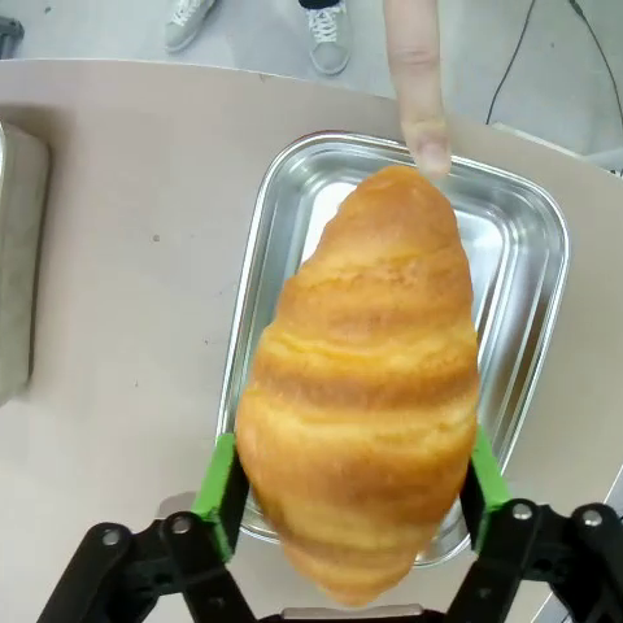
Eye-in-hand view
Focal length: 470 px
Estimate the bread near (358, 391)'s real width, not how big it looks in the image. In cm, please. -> 5.3
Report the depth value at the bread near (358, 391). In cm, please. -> 9.6
